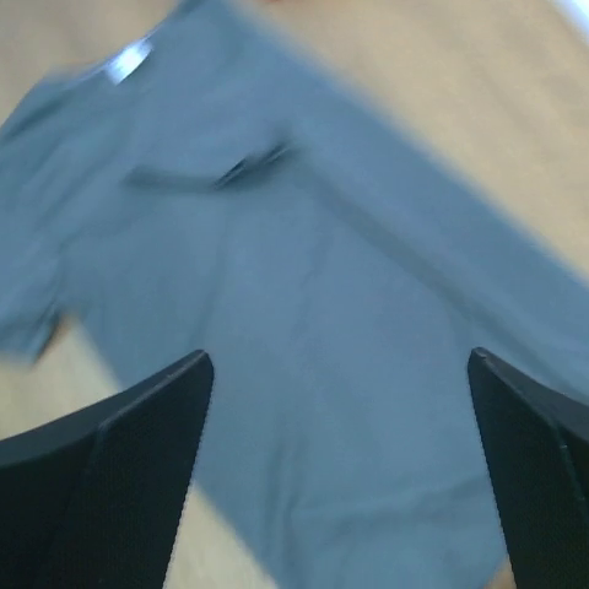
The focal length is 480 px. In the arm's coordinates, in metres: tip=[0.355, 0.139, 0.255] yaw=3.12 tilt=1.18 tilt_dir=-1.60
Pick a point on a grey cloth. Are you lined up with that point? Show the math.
Grey cloth: at (212, 203)
Where the gripper would land if lowered straight down: (345, 414)
Error right in the image ~ -0.117 m
Error up in the image ~ 0.183 m
Image right, in the arm's axes = (cos(yaw), sin(yaw)) = (cos(3.12), sin(3.12)) = (-1.000, 0.022)
Image up, in the arm's axes = (-sin(yaw), cos(yaw)) = (-0.022, -1.000)
Move = error right * image right + error up * image up = -0.117 * (-1.000, 0.022) + 0.183 * (-0.022, -1.000) = (0.113, -0.186) m
New position = tip + move = (0.355, 0.139) + (0.113, -0.186) = (0.468, -0.047) m
Distance to move = sqrt(0.113**2 + (-0.186)**2) = 0.218 m
Lined up (within 0.02 m)? 0.218 >= 0.02, so no
